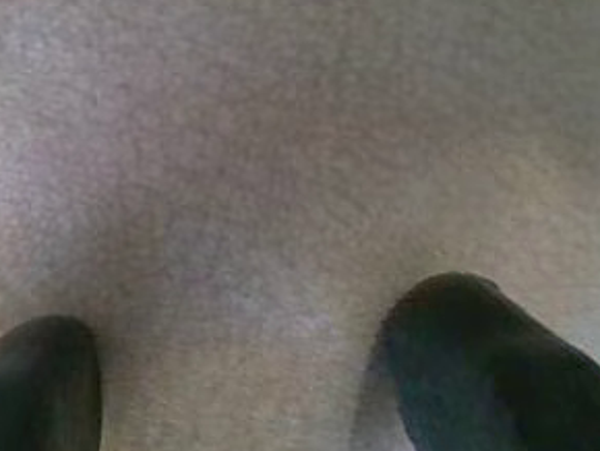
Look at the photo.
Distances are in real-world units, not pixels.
How far is the point at (431, 267) away from the point at (576, 371)? Roughly is fine.
~0.03 meters
How far off is the point at (576, 371) from whoever took this picture? Roughly is fine.
~0.08 meters
If I'm looking through this camera, how far away is the point at (402, 267)? Roughly is fine.
~0.10 meters
How far does the camera sit from the point at (431, 267)? Roughly is fine.
~0.10 meters
What's the camera's distance to the point at (272, 234)? Roughly is fine.
~0.10 meters
What is the distance between the camera and the point at (435, 187)? Roughly is fine.
~0.10 meters
how about the point at (534, 172), is it farther than 0.2 meters from the camera
True or false?
false
